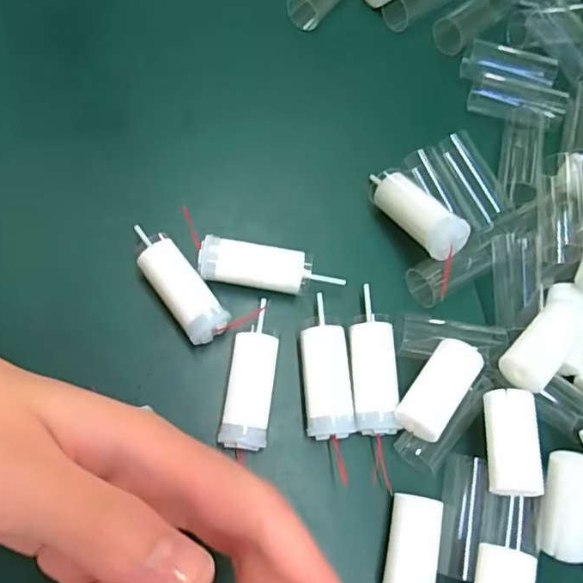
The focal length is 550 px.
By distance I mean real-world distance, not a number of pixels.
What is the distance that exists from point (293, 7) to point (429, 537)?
0.28 m

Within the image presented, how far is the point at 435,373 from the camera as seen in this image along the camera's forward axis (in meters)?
0.23

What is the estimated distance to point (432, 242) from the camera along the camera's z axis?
258 mm

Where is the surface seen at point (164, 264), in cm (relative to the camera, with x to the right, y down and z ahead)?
(-5.8, -1.2, 25.2)

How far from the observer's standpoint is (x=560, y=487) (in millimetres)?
232

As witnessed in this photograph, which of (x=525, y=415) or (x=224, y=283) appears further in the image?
(x=224, y=283)

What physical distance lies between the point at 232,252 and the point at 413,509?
137mm

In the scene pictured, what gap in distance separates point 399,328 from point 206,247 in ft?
0.32

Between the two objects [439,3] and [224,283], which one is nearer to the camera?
[224,283]

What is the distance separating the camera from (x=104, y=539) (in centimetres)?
12.1

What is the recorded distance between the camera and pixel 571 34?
341 millimetres

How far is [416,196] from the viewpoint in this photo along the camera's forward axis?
0.27m

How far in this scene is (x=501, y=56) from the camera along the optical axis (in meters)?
0.32

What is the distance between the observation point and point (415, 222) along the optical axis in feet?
0.87

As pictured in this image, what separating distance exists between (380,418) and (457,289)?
80 mm

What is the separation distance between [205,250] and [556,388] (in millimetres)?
176

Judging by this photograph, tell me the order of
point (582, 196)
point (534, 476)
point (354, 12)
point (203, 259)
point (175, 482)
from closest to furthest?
point (175, 482) < point (534, 476) < point (203, 259) < point (582, 196) < point (354, 12)

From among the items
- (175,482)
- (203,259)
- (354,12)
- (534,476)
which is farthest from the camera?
(354,12)

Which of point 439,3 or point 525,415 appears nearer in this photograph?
point 525,415

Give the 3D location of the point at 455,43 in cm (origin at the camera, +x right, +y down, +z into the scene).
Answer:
(9.6, -14.5, 33.1)

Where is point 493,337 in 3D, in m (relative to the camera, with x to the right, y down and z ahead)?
(0.094, 0.022, 0.260)

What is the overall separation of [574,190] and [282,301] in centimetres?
16.0

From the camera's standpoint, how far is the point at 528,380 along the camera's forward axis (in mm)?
237
